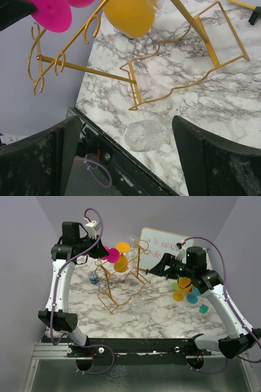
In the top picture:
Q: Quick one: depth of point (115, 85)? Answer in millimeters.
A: 638 millimeters
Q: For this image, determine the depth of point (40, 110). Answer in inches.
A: 29.7 inches
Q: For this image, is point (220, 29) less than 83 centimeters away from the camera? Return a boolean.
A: true
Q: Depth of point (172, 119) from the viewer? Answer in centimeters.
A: 46.9 centimeters
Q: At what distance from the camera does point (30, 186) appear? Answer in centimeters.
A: 7.7 centimeters
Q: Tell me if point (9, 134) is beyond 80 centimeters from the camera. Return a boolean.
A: false
